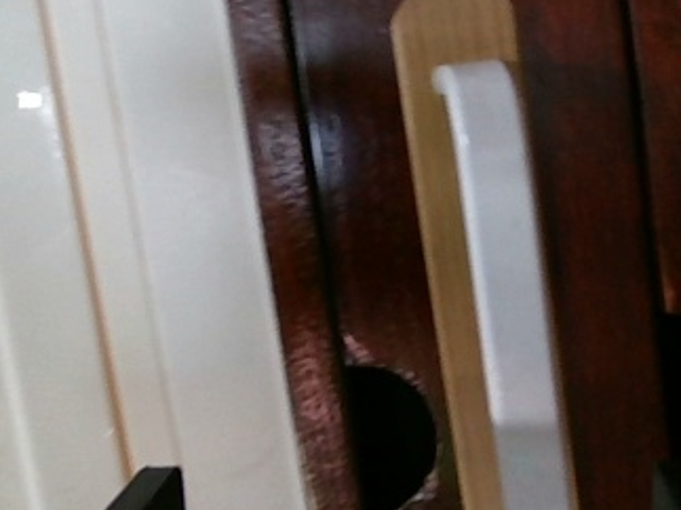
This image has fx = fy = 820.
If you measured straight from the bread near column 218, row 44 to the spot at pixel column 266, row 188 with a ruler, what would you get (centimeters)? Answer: no bread in view
Find a white loop handle and give the pixel. Answer: column 509, row 355
